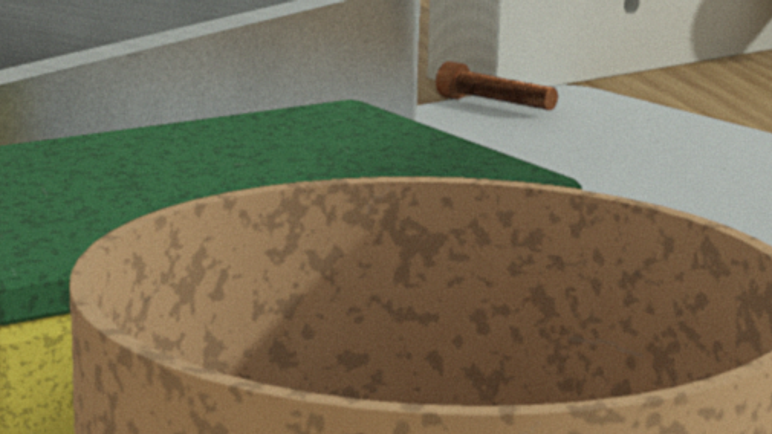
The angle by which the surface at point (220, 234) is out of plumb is 0 deg.
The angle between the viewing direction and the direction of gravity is 74 deg.
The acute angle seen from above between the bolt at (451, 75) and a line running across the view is 38 deg.
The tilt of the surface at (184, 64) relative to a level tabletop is 90 deg.
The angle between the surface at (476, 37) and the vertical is 0 deg.
